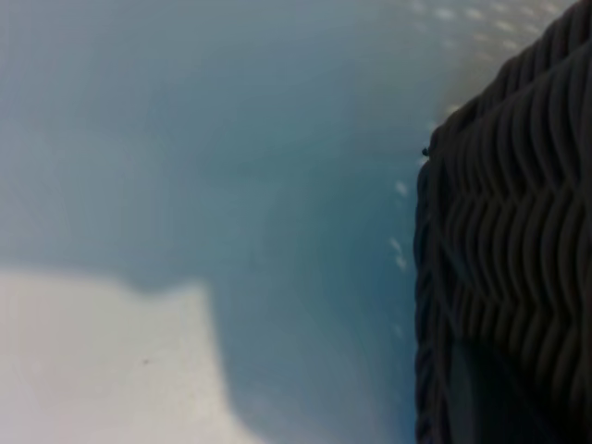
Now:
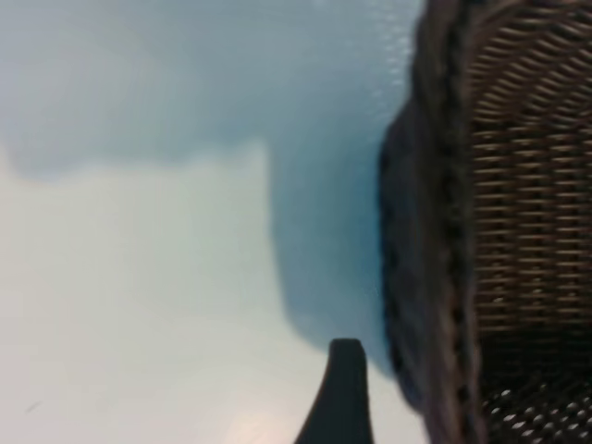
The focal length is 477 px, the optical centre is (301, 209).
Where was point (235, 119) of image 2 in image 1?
[199, 106]
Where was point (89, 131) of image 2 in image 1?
out of view
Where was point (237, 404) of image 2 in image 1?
out of view
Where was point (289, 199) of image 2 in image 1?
[285, 224]
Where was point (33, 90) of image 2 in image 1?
out of view
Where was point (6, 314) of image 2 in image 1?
out of view
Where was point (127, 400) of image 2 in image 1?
out of view
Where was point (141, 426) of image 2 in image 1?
out of view
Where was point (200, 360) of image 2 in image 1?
out of view
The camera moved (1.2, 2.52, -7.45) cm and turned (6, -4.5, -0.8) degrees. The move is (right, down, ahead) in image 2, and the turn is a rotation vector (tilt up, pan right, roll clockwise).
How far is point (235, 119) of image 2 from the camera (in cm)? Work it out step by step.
In image 1: (199, 106)
Lens distortion: small
With the camera's turn undone = (199, 106) rotated by (-6, 4.5, 0.8) degrees = (240, 157)
Disparity in y = 157 - 119 = 38 px
Pixels from centre = 157 - 209 = -52 px
Depth = (focal length * move down - pixels from centre * move ahead) / disparity = (477 * 2.52 - (-52) * (-7.45)) / 38 = (1202.04 - 387.4) / 38 = 814.64 / 38 = 21.4 cm
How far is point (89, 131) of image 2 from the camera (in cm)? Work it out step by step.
In image 1: out of view, so can't triangulate
Depth by eye ≈ 19.5 cm
